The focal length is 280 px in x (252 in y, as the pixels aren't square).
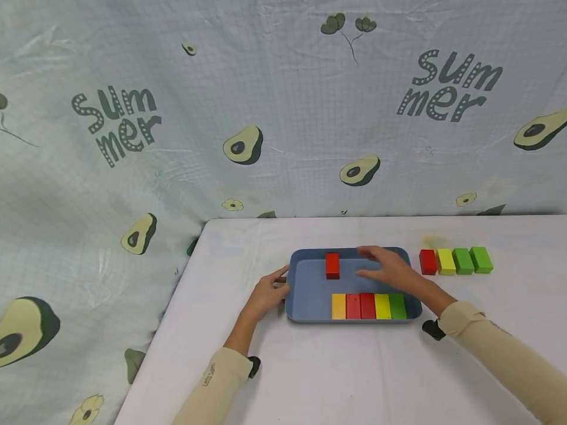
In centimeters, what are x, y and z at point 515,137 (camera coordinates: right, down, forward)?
(48.4, -17.4, 54.4)

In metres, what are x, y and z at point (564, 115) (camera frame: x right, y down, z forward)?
(0.541, -0.208, 0.492)

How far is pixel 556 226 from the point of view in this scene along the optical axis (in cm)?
65.8

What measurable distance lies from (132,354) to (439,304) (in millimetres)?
565

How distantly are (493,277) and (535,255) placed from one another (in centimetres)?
13.3

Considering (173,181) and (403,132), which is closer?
(403,132)

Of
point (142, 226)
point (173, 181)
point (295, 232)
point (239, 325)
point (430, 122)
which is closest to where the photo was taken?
point (239, 325)

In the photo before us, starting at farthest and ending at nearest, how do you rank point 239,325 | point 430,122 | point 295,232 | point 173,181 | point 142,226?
point 295,232 → point 173,181 → point 142,226 → point 430,122 → point 239,325

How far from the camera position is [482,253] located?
1.954 ft

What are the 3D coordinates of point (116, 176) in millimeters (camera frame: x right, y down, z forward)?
(-281, -67, 513)

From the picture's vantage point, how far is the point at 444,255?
23.98 inches

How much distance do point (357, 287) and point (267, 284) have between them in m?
0.195

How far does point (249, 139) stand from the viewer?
60.3 centimetres

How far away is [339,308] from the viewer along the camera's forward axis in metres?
0.572

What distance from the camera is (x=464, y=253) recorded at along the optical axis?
604mm

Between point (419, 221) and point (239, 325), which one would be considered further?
point (419, 221)

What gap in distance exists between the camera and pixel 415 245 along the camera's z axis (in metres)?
0.666

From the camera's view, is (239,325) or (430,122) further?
(430,122)

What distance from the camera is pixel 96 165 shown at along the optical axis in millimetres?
478

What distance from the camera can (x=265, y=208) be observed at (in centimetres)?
77.4

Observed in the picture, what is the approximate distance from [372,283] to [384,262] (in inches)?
4.34

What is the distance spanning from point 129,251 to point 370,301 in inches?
19.18

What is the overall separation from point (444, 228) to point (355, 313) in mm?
361
